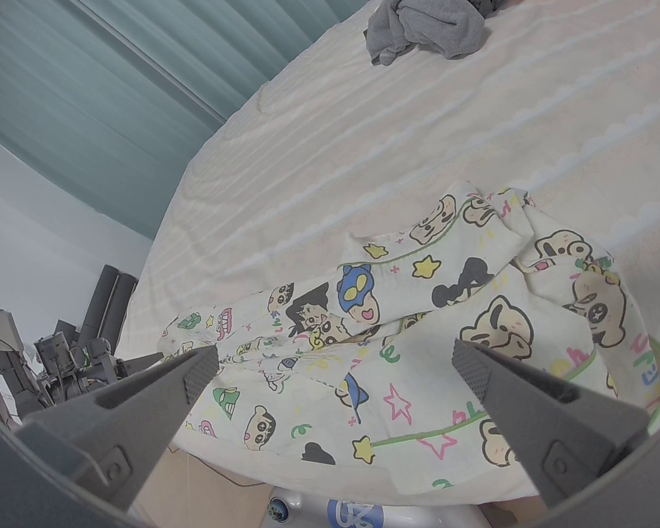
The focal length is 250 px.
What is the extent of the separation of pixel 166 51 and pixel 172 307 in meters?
1.528

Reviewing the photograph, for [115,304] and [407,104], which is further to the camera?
[115,304]

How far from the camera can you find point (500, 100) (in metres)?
0.208

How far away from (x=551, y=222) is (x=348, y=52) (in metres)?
0.704

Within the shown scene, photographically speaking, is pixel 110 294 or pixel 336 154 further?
pixel 110 294

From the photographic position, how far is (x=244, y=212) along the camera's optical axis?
0.488m

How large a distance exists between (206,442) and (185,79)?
5.838 feet

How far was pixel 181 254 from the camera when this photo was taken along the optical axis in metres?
0.662

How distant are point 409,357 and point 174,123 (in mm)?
1927

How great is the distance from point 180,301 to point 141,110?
160.3 centimetres

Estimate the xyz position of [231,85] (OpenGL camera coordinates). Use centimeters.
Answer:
(-62.7, 109.6, -124.2)

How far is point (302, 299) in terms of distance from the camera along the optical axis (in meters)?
0.268

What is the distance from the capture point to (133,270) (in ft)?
6.803

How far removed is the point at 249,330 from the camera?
0.951ft

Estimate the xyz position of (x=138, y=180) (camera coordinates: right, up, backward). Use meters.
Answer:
(-1.615, 0.640, -1.686)

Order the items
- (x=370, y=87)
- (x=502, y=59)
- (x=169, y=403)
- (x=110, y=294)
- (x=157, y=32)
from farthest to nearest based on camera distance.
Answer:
(x=110, y=294) → (x=157, y=32) → (x=370, y=87) → (x=502, y=59) → (x=169, y=403)

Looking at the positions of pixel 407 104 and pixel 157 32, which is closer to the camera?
pixel 407 104

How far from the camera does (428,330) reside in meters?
0.159

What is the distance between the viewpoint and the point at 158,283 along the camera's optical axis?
0.716m

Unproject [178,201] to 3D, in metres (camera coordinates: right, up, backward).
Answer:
(-0.752, 0.289, -1.081)

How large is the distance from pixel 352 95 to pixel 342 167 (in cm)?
20.9

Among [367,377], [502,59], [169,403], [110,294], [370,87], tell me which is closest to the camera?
[169,403]

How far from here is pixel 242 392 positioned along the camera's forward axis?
265 mm
